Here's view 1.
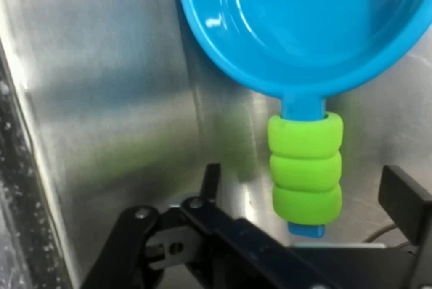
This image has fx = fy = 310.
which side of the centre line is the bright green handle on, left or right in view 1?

right

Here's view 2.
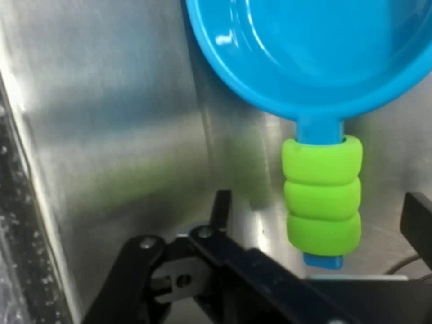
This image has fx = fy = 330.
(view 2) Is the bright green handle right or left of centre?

right

